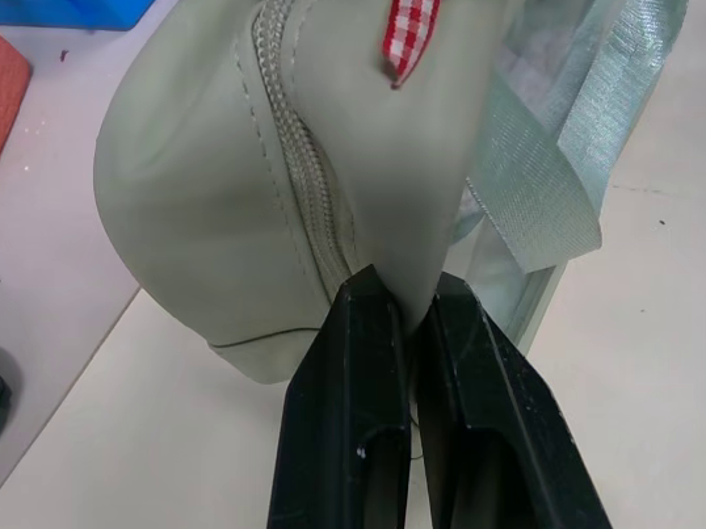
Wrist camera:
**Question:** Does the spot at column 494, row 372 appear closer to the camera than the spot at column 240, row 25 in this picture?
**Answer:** Yes

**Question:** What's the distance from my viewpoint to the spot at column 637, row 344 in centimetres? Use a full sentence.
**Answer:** The camera depth at the spot at column 637, row 344 is 19.3 cm.

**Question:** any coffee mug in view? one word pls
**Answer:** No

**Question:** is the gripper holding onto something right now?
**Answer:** Yes, it's gripping something.

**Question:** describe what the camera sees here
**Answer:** Black gripper jaws are pinching a pale grey-green zippered pouch with a red and white checked ribbon on it, next to a clear item with shiny pale green trim on a light surface.

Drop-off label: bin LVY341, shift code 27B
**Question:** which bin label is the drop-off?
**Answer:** The drop-off bin label is LVY341.

